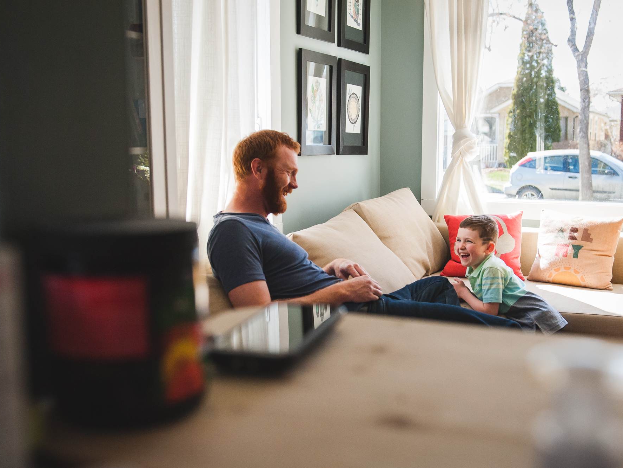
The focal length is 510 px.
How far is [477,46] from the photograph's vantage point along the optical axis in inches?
138

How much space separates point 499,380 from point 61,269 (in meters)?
0.41

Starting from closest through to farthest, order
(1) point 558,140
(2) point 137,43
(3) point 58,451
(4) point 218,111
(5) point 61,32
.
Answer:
(3) point 58,451
(5) point 61,32
(2) point 137,43
(4) point 218,111
(1) point 558,140

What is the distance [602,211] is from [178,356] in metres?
3.61

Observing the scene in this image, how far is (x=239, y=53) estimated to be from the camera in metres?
2.17

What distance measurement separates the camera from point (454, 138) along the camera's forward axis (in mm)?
3577

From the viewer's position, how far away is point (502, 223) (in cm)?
320

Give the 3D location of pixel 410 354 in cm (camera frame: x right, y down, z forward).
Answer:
(11, 13, 56)

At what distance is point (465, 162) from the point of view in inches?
140

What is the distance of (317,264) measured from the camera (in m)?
2.15

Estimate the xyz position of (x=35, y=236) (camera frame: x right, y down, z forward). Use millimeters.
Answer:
(-239, 2, 448)

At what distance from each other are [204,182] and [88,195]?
1.39 m

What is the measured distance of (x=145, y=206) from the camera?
0.92 meters

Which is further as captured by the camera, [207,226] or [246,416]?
[207,226]

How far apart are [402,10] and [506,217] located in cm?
176

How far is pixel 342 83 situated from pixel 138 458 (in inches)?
121

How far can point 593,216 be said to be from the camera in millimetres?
3375

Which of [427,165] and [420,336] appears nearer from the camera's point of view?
[420,336]

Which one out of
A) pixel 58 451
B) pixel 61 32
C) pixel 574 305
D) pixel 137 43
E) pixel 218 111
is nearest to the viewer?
pixel 58 451

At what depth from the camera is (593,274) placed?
2878 mm

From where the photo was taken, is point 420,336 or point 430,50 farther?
point 430,50

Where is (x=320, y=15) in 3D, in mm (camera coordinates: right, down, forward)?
(52, -1241, 2921)

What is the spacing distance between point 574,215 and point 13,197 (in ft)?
11.1
